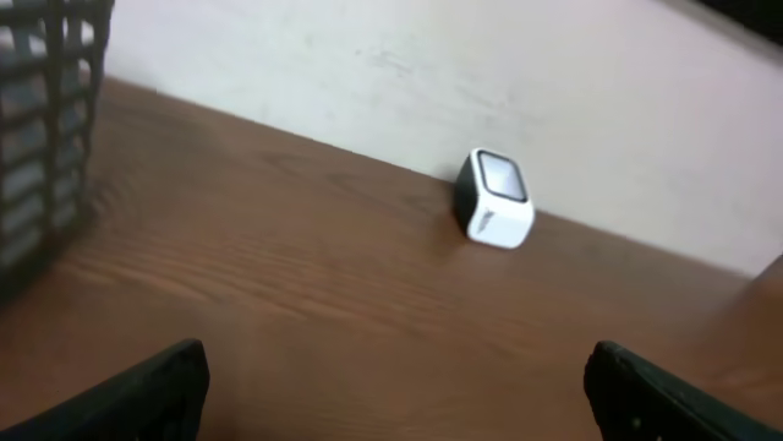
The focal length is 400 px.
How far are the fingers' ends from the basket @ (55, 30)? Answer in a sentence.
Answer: From the fingertips, the distance to the basket comes to 209 millimetres.
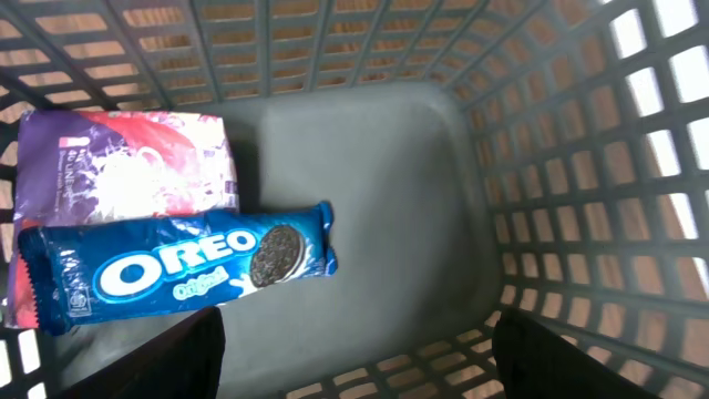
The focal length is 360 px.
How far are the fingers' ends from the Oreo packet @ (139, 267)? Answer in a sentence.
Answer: From the fingertips, the distance to the Oreo packet comes to 164 millimetres.
